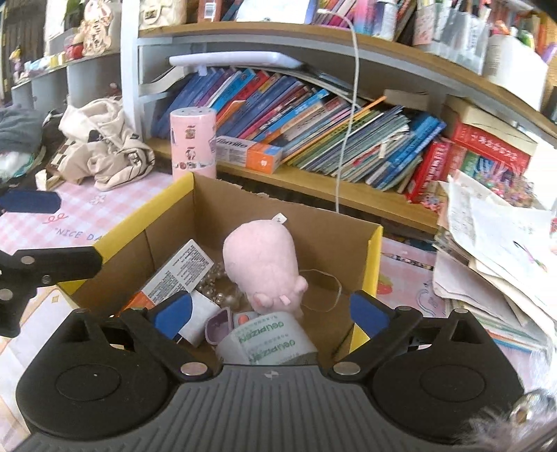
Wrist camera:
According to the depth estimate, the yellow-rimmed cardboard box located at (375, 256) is 9 in from the camera.
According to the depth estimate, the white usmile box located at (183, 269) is 11 in from the camera.
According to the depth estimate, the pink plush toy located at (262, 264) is 10 in from the camera.
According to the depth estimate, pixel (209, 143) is 17 in from the camera.
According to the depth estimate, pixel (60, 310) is 10 in from the camera.
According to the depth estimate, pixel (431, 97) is 17 in from the camera.
